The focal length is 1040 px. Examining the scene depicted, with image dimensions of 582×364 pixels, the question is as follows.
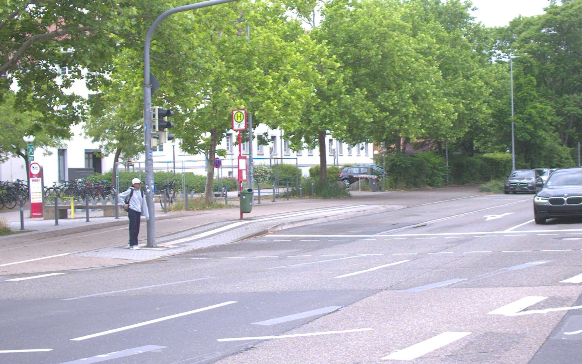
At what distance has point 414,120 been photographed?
1960 inches

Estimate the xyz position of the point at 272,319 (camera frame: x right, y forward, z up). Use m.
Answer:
(-0.18, 11.30, -1.52)

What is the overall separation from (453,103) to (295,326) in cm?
4255

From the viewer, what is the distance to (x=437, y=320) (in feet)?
35.2

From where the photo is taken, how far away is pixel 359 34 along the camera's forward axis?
4955 cm

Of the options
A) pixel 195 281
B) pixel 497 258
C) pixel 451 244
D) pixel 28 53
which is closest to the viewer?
pixel 195 281

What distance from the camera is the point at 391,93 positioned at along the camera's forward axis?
5005 cm

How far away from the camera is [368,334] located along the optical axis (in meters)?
10.0

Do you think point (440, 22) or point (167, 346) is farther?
point (440, 22)

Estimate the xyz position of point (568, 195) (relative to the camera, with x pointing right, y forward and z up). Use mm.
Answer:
(7285, 27039, -454)

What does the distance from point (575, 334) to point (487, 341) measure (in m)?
0.88

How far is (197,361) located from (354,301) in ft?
13.3

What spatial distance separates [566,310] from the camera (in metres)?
11.2

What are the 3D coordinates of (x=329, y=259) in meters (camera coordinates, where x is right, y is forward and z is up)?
(0.78, 19.92, -1.54)

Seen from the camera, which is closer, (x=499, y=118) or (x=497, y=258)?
(x=497, y=258)

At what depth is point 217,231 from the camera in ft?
91.2

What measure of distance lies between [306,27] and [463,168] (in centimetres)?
3165

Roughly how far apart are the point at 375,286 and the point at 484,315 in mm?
3336

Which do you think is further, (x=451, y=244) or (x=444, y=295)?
(x=451, y=244)

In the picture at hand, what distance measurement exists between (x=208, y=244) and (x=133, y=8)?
7041mm

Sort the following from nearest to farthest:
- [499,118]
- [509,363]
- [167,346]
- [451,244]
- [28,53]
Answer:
[509,363], [167,346], [451,244], [28,53], [499,118]

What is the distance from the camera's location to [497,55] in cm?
7893

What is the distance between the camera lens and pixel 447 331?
9980mm
